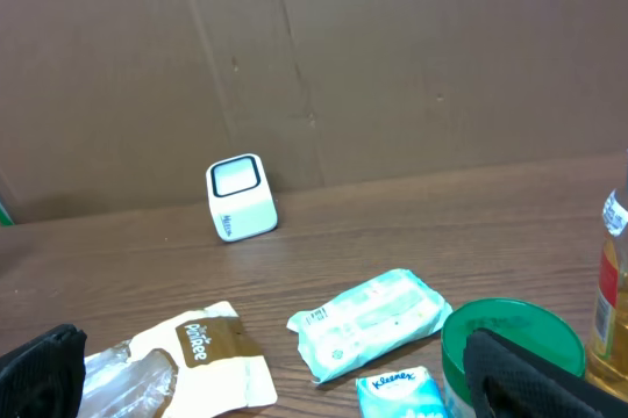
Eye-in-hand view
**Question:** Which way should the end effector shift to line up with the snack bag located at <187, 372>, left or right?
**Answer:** Left.

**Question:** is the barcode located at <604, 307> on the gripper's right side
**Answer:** Yes.

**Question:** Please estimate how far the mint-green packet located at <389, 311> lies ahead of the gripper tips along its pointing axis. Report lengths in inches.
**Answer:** 7.1 in.

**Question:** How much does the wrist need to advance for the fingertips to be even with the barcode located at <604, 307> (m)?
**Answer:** 0.106 m.

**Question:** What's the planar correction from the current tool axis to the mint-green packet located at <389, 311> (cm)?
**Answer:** Right by 8.7 cm, down by 14.1 cm.

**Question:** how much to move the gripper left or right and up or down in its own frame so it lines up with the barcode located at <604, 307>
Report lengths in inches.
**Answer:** Right by 7.4 in, down by 2.9 in.

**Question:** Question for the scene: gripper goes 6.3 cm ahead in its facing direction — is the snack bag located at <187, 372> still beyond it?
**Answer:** Yes.

